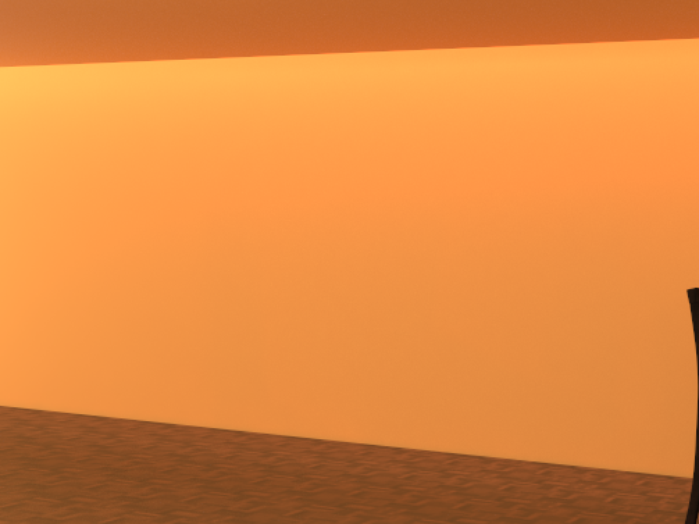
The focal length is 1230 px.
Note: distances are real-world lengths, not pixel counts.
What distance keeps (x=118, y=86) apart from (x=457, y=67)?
1859mm

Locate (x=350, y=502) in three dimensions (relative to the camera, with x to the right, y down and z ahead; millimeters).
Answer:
(4, 843, 4293)

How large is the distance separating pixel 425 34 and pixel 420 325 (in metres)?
1.41

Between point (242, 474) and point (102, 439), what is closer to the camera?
point (242, 474)

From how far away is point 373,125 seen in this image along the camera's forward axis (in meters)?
5.67

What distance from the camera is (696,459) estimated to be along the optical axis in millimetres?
3746

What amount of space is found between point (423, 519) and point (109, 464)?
1510mm

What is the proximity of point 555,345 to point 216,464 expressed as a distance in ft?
4.96

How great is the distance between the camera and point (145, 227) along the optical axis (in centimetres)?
628

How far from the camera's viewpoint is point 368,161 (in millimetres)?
5680

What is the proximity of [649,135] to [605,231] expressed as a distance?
17.1 inches

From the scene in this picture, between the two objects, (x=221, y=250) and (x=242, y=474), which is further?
(x=221, y=250)

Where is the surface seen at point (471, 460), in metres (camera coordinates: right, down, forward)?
(0.53, 0.86, 5.25)

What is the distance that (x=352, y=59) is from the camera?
5.73 metres

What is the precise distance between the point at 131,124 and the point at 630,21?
9.52ft

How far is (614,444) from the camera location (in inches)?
201

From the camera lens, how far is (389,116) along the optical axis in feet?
18.5

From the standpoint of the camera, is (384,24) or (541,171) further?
(541,171)

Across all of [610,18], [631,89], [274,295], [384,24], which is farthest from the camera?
[274,295]

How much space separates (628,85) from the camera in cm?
510

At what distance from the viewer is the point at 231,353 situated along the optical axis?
19.8 ft

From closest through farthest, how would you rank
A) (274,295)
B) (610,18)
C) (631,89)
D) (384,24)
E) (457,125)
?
(610,18) → (384,24) → (631,89) → (457,125) → (274,295)

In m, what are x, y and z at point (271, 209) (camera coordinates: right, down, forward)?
(-0.37, -0.25, 5.92)
